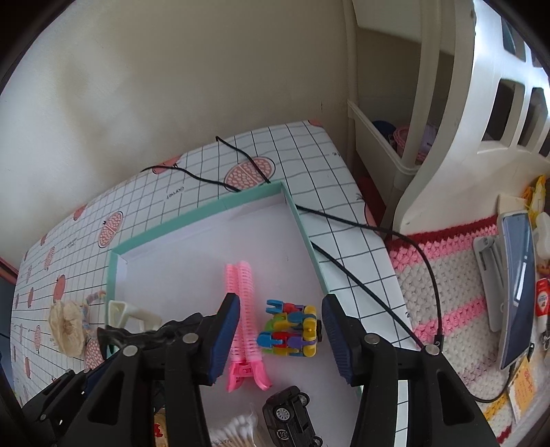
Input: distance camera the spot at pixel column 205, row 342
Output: The spot at pixel column 205, row 342 sits about 7.4 centimetres away.
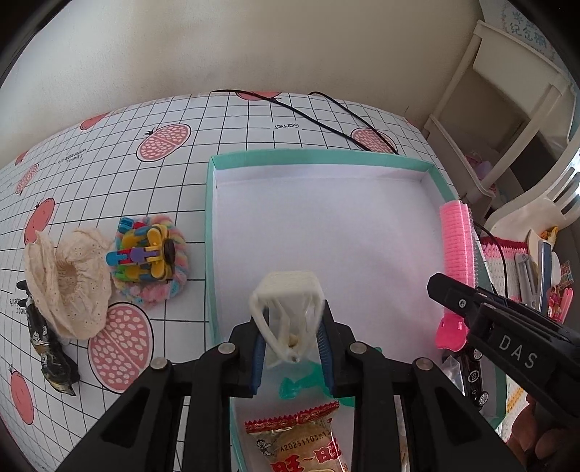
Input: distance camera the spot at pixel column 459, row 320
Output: The spot at pixel column 459, row 320 sits about 11.0 centimetres away.
